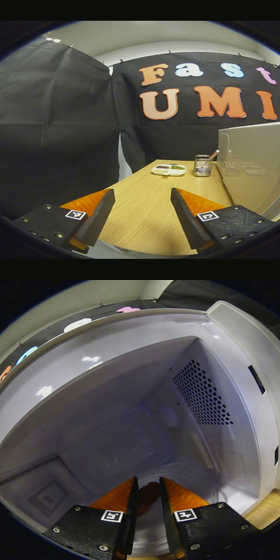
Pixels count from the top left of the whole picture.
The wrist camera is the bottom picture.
Prompt: Depth to the spot at (174,493), please.
A: 128 millimeters
B: 85 millimeters
Response: B: 85 millimeters

Prompt: The spot at (99,506) to the spot at (116,509), how far?
A: 43 millimeters
B: 76 millimeters
C: 24 millimeters
D: 14 millimeters
Response: D: 14 millimeters

Prompt: So how far is the spot at (179,493) from the spot at (126,495)?
A: 80 millimeters
B: 47 millimeters
Response: B: 47 millimeters

Prompt: does the camera sit more than 100 millimeters from the spot at (116,509)
A: Yes
B: No
Response: B: No

